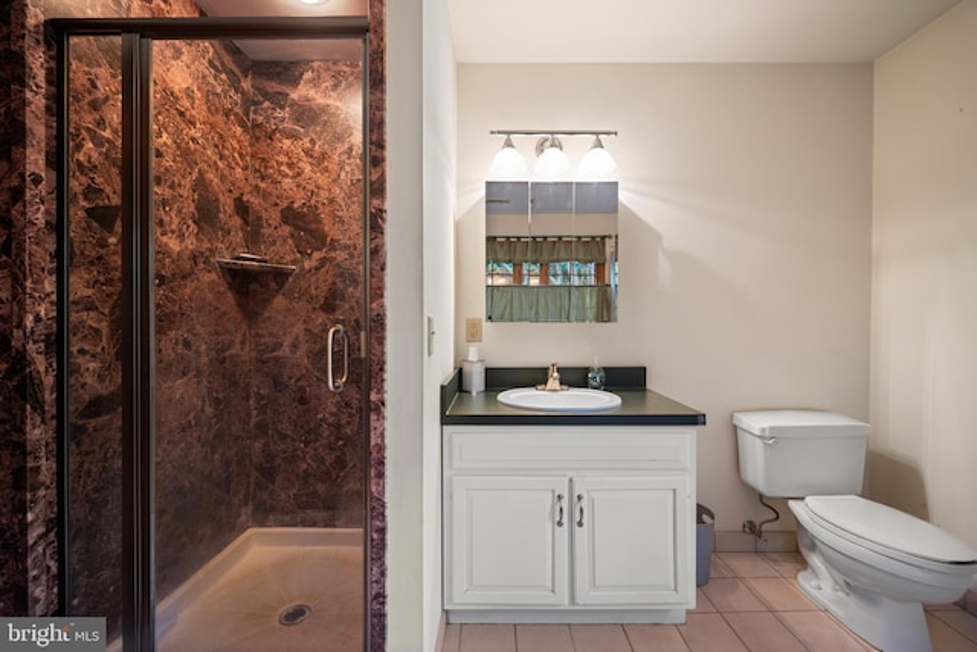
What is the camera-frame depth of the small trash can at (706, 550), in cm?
201.6
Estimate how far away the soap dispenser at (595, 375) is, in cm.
220.7
